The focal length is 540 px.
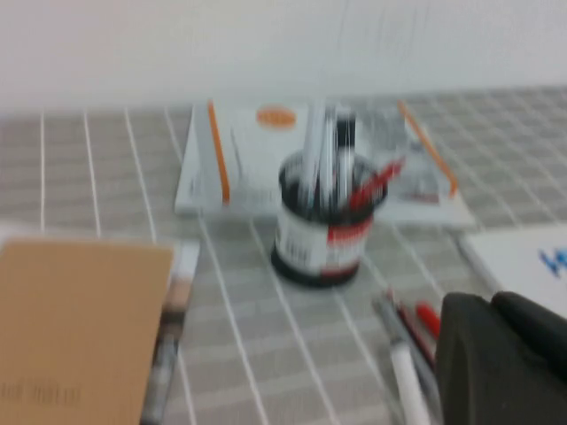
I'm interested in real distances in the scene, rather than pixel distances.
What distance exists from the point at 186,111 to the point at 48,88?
0.530 ft

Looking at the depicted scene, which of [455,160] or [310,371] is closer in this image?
[310,371]

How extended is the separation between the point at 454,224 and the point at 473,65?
343 mm

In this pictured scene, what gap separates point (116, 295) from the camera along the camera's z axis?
0.422 metres

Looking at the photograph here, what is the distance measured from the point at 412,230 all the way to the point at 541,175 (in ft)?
0.672

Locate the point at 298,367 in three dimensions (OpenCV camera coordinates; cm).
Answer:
(1.5, 11.1, 40.5)

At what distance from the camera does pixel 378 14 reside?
687mm

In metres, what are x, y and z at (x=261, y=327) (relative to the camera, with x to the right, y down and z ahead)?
(-0.013, 0.086, 0.430)

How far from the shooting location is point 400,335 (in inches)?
17.10

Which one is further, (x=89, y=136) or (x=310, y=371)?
(x=89, y=136)

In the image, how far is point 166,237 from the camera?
498mm

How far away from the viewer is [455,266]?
50.1 cm

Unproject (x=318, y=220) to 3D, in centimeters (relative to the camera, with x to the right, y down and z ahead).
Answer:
(3.2, 0.1, 41.6)

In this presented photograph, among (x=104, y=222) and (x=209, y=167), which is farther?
(x=209, y=167)

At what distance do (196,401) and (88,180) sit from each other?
0.281m

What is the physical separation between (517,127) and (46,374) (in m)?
0.626

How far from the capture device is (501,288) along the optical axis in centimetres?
48.1

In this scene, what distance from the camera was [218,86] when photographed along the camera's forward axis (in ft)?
2.303

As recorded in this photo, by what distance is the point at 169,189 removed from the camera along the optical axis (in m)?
0.555

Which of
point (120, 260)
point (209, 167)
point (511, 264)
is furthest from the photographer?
point (209, 167)

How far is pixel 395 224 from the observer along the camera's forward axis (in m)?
0.539

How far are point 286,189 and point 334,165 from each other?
1.78 inches

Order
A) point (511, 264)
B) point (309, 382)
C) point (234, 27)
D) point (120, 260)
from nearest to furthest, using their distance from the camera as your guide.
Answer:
point (309, 382), point (120, 260), point (511, 264), point (234, 27)
